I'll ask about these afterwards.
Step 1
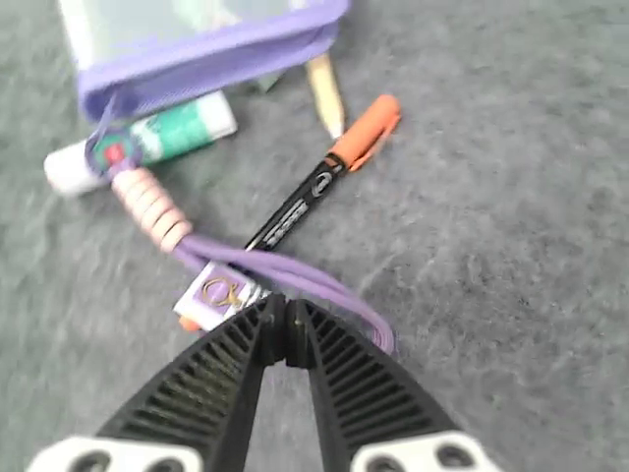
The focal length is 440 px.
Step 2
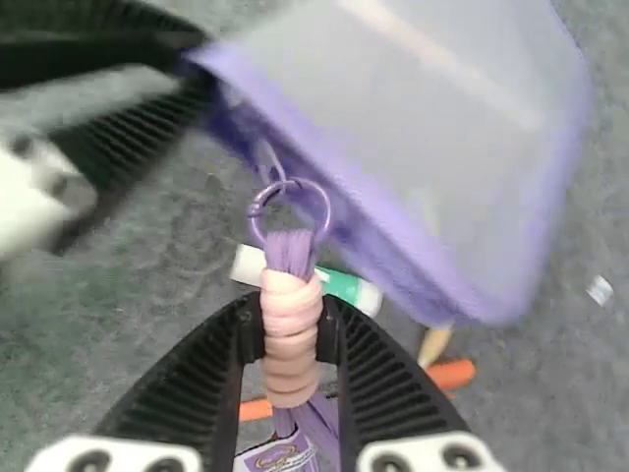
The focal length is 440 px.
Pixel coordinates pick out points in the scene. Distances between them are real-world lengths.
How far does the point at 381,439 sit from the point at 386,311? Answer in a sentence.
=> A string stretched from the point at 386,311 to the point at 381,439 would measure 18.6 cm.
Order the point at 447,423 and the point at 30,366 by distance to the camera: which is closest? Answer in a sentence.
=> The point at 447,423 and the point at 30,366 differ in depth, and the closer of them is the point at 447,423.
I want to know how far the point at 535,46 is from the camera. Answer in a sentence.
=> The point at 535,46 lies at roughly 26.7 cm from the camera.
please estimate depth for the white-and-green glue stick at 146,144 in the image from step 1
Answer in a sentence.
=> In camera coordinates, the white-and-green glue stick at 146,144 in the image from step 1 has a depth of 19.5 cm.
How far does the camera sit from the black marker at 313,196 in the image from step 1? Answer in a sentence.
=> Looking through the camera, the black marker at 313,196 in the image from step 1 is about 20.4 cm away.
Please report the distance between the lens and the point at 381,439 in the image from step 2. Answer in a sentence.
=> The point at 381,439 in the image from step 2 has a depth from the camera of 8.3 cm.
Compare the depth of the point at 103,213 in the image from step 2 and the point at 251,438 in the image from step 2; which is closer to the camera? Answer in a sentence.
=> Of the point at 103,213 in the image from step 2 and the point at 251,438 in the image from step 2, the camera is closer to the point at 103,213 in the image from step 2.
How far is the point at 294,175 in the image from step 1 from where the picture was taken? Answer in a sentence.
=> In camera coordinates, the point at 294,175 in the image from step 1 has a depth of 21.4 cm.
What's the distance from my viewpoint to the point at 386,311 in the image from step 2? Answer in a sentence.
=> From where the picture was taken, the point at 386,311 in the image from step 2 is about 26.6 cm away.
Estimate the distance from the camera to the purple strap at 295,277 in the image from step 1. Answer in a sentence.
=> Measured from the camera, the purple strap at 295,277 in the image from step 1 is 18.7 cm away.
